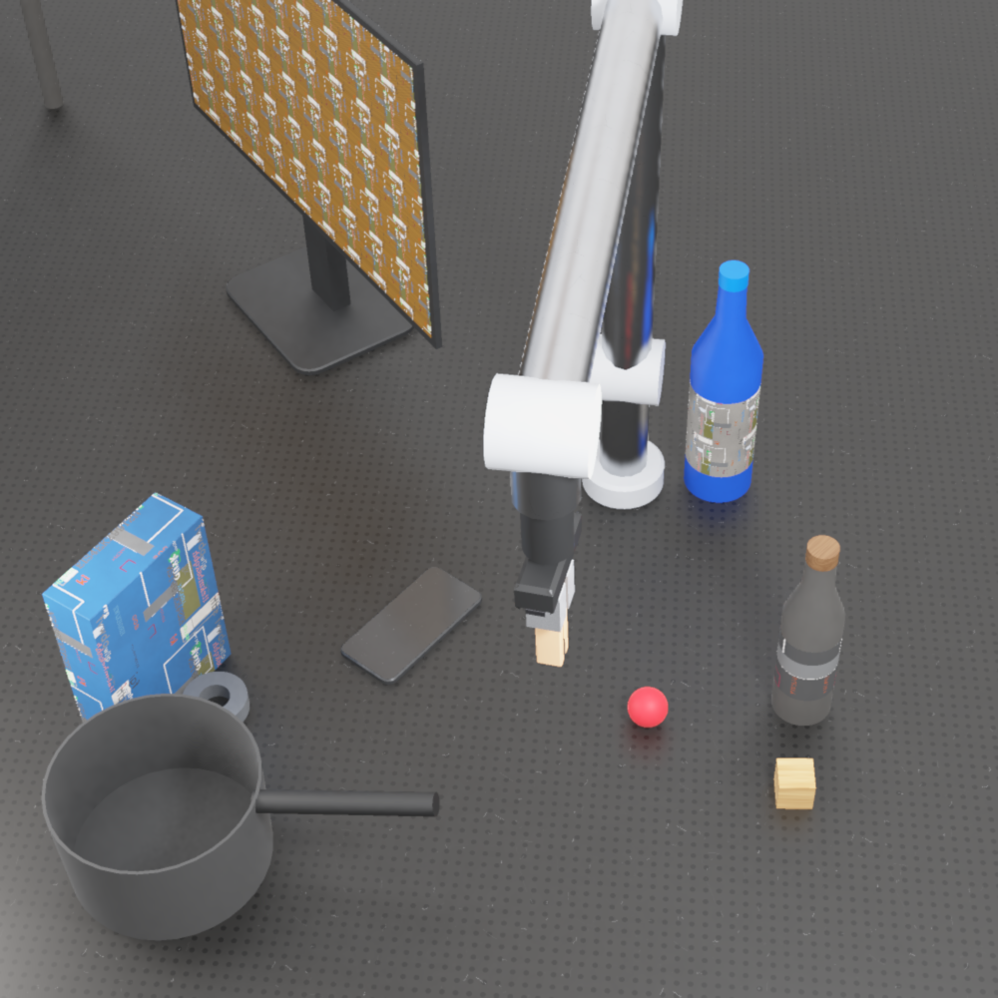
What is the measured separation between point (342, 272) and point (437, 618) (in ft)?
1.749

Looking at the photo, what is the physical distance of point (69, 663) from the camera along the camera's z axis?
1.766 metres

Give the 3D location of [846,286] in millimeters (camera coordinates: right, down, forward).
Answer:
(439, -268, 2306)

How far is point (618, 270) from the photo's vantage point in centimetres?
183.3

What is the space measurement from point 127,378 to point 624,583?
682mm

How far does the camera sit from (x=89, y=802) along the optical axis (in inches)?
69.59

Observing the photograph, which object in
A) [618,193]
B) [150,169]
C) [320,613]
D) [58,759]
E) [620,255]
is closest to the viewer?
[618,193]

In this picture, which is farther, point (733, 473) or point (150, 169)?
point (150, 169)

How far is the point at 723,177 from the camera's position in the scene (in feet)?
8.121

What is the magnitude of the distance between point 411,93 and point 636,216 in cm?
25.3

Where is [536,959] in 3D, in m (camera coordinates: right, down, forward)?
(0.034, 0.417, 1.655)

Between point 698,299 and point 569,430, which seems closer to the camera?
point 569,430

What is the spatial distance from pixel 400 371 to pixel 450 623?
414 mm

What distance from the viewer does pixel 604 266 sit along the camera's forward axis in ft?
4.638

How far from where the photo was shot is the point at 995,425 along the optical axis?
2.123 m

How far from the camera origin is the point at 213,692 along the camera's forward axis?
6.138 ft

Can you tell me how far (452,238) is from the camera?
7.870 feet
